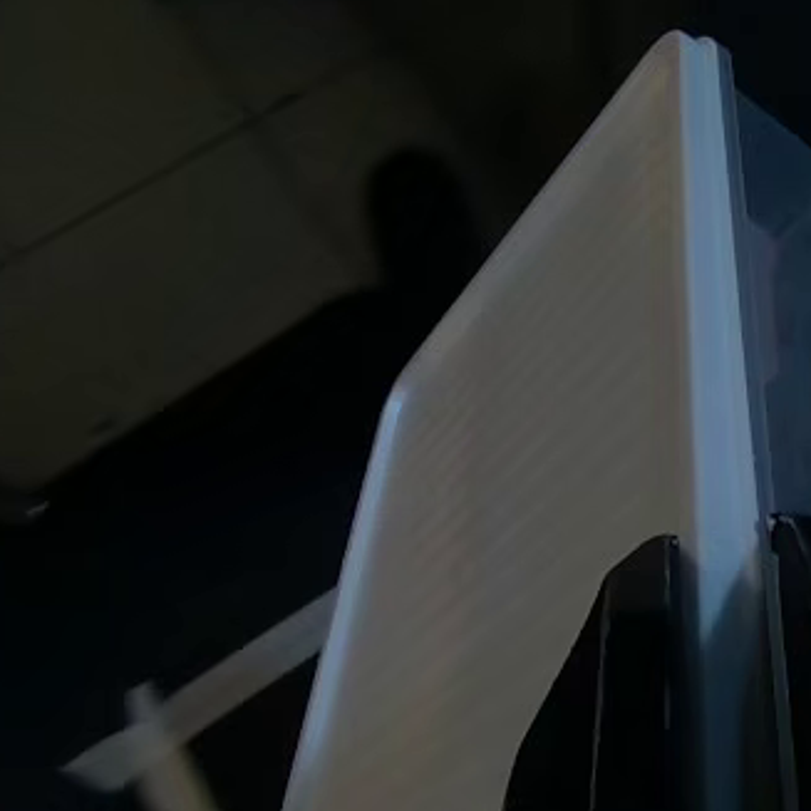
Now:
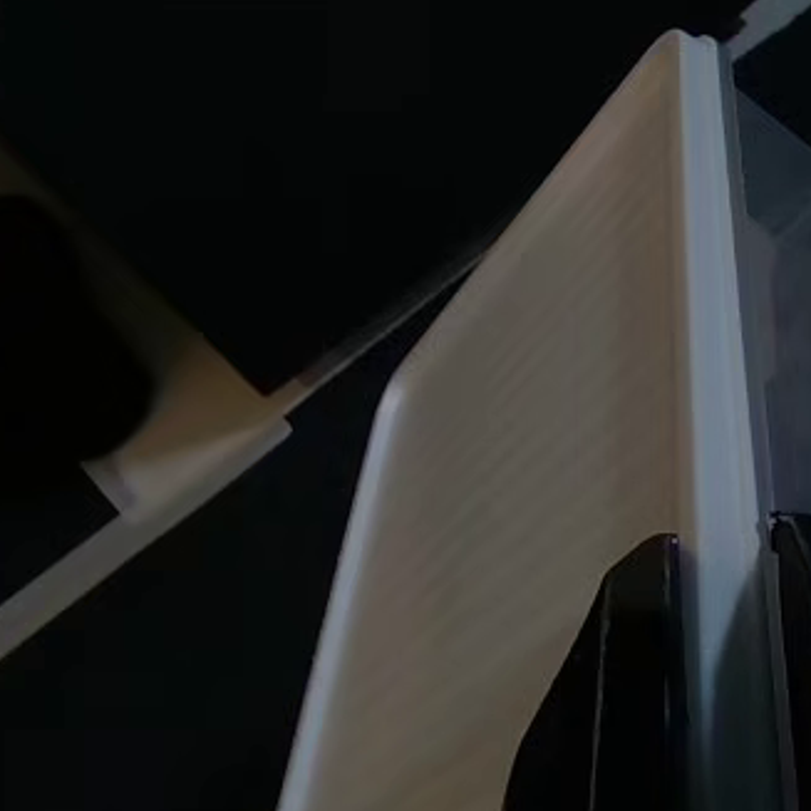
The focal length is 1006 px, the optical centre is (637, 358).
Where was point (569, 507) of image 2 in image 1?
moved
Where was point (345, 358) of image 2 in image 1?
hidden
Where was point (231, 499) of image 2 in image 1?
hidden
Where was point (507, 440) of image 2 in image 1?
moved
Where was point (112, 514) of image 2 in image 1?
hidden
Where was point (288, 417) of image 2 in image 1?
hidden
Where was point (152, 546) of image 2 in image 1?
hidden
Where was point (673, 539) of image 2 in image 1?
on the gripper
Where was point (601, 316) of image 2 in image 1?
moved
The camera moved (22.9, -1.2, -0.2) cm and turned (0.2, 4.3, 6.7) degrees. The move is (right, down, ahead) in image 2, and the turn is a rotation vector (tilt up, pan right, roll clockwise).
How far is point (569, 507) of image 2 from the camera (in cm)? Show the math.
Same point in image 1: it moved, so can't triangulate
Estimated depth ~ 18.6 cm
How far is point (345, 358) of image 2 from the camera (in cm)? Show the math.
Same point in image 1: hidden, so can't triangulate
Estimated depth ~ 75.0 cm
